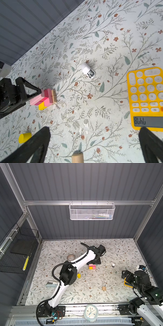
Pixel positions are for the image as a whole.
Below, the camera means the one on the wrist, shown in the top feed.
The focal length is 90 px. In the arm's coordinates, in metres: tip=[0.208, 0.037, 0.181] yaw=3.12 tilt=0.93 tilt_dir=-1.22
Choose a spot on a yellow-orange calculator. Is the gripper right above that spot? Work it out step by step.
Yellow-orange calculator: pixel (151, 98)
Where the gripper would land: (122, 122)
Offset right in the image ≈ 0.075 m
Offset up in the image ≈ 0.051 m
Image right, in the arm's axes = (cos(yaw), sin(yaw)) = (cos(3.12), sin(3.12)) = (-1.000, 0.022)
Image up, in the arm's axes = (-sin(yaw), cos(yaw)) = (-0.022, -1.000)
Move = offset right * image right + offset up * image up = 0.075 * (-1.000, 0.022) + 0.051 * (-0.022, -1.000) = (-0.076, -0.049) m
New position = tip + move = (0.208, 0.037) + (-0.076, -0.049) = (0.132, -0.012) m
Length of the move = sqrt((-0.076)^2 + (-0.049)^2) = 0.090 m
Lined up (within 0.02 m)? 0.090 >= 0.02, so no
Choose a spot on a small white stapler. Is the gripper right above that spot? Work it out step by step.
Small white stapler: pixel (88, 70)
Where the gripper would land: (122, 122)
Offset right in the image ≈ -0.081 m
Offset up in the image ≈ 0.141 m
Image right, in the arm's axes = (cos(yaw), sin(yaw)) = (cos(3.12), sin(3.12)) = (-1.000, 0.022)
Image up, in the arm's axes = (-sin(yaw), cos(yaw)) = (-0.022, -1.000)
Move = offset right * image right + offset up * image up = -0.081 * (-1.000, 0.022) + 0.141 * (-0.022, -1.000) = (0.078, -0.143) m
New position = tip + move = (0.208, 0.037) + (0.078, -0.143) = (0.286, -0.106) m
Length of the move = sqrt(0.078^2 + (-0.143)^2) = 0.163 m
Lined up (within 0.02 m)? 0.163 >= 0.02, so no
